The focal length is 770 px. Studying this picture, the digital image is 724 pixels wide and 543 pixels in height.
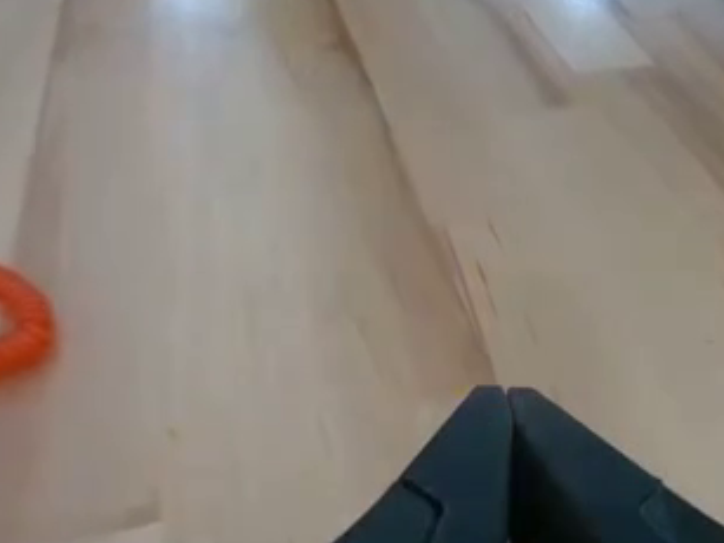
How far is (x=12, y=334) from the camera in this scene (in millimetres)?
230

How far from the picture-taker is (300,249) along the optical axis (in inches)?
10.31

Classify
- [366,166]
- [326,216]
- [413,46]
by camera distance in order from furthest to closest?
[413,46], [366,166], [326,216]

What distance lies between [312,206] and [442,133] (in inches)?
2.68

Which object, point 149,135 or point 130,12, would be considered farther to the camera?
point 130,12

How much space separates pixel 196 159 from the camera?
11.96 inches

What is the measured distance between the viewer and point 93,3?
413 mm

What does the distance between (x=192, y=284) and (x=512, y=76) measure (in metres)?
0.179

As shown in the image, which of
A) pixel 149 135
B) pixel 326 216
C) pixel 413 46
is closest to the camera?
pixel 326 216

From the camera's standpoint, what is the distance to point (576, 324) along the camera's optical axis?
0.229 m

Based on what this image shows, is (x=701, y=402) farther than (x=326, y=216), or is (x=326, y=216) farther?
(x=326, y=216)

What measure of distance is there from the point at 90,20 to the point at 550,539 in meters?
0.389

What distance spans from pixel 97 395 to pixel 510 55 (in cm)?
24.2

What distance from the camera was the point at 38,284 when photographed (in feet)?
0.837

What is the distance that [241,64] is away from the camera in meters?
0.359

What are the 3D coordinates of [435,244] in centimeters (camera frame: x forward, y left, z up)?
(26.1, -2.6, 0.9)

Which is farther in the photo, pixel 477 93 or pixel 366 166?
pixel 477 93

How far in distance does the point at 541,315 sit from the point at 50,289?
155 mm

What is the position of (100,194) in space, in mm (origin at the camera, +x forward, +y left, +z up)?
(289, 94, 28)

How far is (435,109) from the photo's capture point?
12.77 inches

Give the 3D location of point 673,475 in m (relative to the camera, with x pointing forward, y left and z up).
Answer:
(0.188, -0.080, -0.053)

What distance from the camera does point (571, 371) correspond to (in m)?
0.216

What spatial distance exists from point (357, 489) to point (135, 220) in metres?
0.136
